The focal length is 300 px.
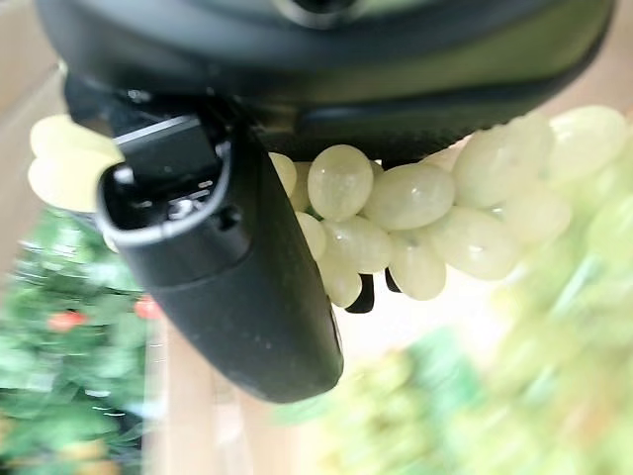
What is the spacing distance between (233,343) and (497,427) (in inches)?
6.23

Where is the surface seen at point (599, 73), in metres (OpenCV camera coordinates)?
(0.131, -0.079, 0.134)

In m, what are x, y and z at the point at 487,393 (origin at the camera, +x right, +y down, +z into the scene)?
(0.093, 0.080, 0.160)

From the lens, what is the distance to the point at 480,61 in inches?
1.68

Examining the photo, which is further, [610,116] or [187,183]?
[610,116]

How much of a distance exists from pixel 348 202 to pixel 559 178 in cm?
7.0

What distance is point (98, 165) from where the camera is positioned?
0.276ft

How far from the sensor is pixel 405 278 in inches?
4.01

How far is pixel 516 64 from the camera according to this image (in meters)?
0.044

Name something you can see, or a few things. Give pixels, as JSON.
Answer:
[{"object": "grapes", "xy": [415, 213]}]

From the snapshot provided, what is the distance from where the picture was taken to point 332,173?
0.083 metres

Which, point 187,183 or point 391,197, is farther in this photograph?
point 391,197

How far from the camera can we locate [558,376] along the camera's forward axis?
5.16 inches

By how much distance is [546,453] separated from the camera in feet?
0.423

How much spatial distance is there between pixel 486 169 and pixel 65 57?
9.6 cm

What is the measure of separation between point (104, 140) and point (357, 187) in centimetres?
7.2

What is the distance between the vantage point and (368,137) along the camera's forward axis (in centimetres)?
6.9

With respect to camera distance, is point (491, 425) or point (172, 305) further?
point (491, 425)
